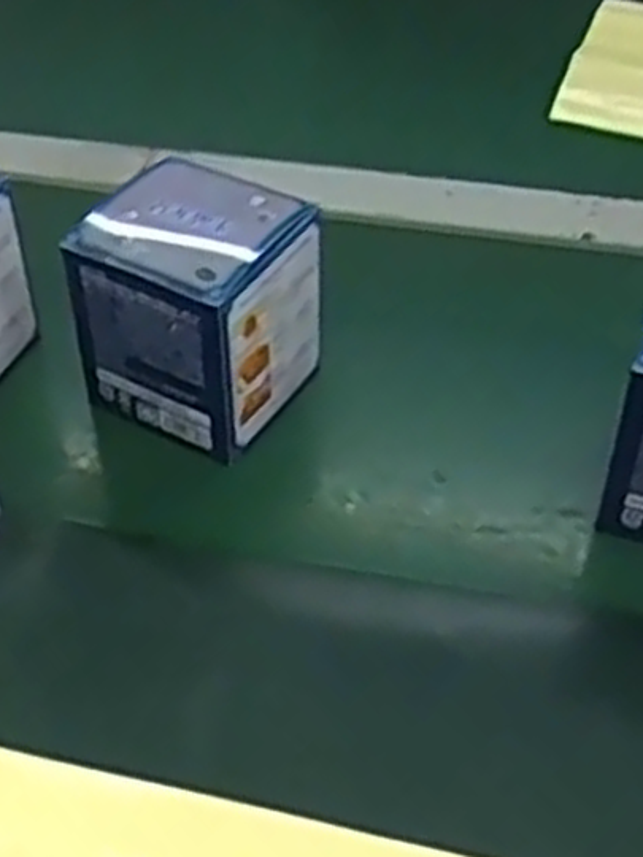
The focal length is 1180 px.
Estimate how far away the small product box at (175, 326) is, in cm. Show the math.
Edges: (190, 161), (190, 445)
Real size ≈ 12.6 cm
Size in pixels = 445 − 161 = 284 px
Distance from the camera = focal length × real size / size in pixels = 1180 × 12.6 / 284 = 52.4 cm
